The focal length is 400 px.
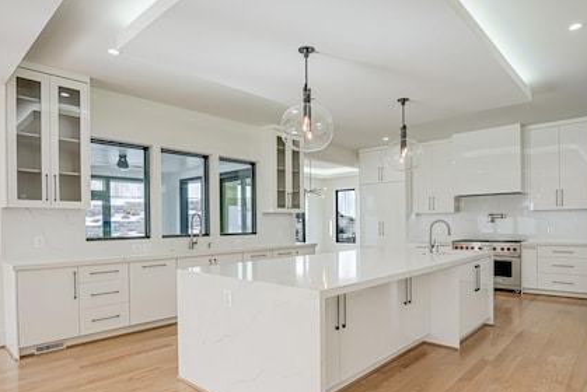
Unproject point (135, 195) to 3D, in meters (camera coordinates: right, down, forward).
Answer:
(-1.87, 0.01, 4.86)

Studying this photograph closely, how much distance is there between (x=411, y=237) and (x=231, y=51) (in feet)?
18.1

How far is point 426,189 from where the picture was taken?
729cm

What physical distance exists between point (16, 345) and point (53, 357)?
1.02ft

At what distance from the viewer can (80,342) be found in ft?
12.6

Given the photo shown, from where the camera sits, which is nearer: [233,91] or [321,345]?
[321,345]

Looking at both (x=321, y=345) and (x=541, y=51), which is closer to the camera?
(x=321, y=345)

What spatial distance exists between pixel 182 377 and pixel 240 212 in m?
3.29

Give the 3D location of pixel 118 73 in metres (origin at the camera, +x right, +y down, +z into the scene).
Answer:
(-1.69, -1.17, 4.08)

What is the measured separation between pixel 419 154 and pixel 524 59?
1289 millimetres

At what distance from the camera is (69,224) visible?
4.26 metres

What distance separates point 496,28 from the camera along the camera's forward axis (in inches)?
129

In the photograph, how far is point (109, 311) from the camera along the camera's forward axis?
13.0ft

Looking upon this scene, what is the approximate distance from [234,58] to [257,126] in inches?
110

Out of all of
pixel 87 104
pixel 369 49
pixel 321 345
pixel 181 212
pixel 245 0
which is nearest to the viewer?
pixel 321 345

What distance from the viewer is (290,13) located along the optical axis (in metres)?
2.67

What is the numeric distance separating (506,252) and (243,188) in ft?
13.6

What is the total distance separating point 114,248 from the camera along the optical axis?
180 inches

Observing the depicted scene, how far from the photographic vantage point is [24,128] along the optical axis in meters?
3.90

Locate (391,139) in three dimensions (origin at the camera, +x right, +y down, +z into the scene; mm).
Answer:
(1681, -945, 6877)

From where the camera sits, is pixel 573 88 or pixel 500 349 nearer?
pixel 500 349

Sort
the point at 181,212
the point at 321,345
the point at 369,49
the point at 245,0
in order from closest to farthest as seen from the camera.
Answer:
the point at 321,345, the point at 245,0, the point at 369,49, the point at 181,212

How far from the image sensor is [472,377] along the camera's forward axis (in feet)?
9.04
